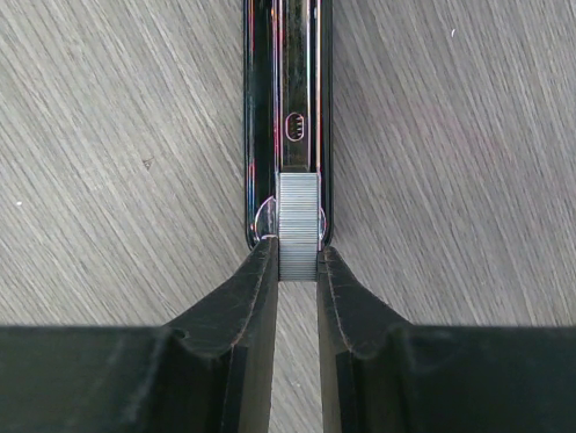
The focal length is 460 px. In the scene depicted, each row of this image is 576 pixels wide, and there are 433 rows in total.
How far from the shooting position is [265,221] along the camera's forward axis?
0.519 ft

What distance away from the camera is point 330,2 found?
16.5cm

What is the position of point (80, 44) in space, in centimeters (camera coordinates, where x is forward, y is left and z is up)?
(16.6, 7.6, 6.3)

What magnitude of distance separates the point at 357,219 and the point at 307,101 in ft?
0.222

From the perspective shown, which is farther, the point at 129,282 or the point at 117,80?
the point at 129,282

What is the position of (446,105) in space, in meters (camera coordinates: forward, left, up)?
(0.186, -0.067, 0.047)

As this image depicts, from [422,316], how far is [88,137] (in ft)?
0.532

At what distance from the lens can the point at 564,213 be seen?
0.670 ft

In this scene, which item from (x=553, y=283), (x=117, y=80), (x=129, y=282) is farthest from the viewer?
(x=553, y=283)

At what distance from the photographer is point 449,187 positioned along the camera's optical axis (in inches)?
7.69

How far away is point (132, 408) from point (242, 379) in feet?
0.105

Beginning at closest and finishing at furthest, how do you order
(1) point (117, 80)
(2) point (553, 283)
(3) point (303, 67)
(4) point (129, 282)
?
(3) point (303, 67)
(1) point (117, 80)
(4) point (129, 282)
(2) point (553, 283)

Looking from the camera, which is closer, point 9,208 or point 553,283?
point 9,208

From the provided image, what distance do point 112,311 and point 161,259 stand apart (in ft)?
0.101

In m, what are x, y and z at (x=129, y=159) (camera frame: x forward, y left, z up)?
(0.179, 0.062, 0.022)

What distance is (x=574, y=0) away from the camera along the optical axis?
180mm

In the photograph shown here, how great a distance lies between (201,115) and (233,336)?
12.0cm

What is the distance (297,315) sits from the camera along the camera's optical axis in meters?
0.202

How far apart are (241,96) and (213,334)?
0.395ft

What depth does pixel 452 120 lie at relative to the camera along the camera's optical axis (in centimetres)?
18.8

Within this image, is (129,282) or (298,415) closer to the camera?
(129,282)

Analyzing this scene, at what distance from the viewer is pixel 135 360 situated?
0.114ft

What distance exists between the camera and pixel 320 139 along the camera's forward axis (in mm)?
147
